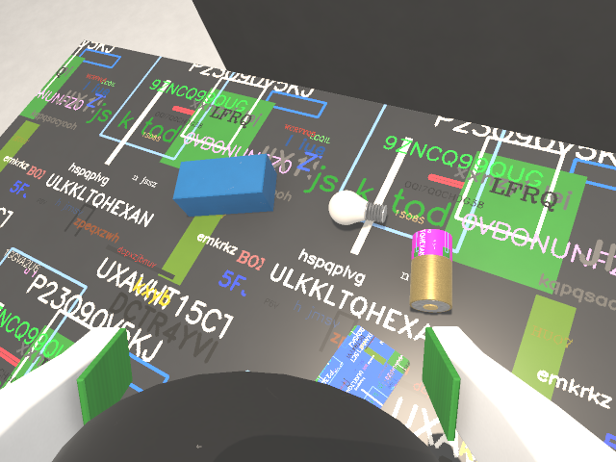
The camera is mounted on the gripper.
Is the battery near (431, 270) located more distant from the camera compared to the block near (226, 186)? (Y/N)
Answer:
N.
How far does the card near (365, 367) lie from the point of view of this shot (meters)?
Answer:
Close to 0.362 m.
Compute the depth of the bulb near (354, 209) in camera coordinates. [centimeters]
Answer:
Estimated at 40.1 cm.
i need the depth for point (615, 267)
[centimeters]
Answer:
Estimated at 35.5 cm.
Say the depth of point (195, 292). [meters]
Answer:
Estimated at 0.429 m.
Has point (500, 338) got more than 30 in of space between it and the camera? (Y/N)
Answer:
N.
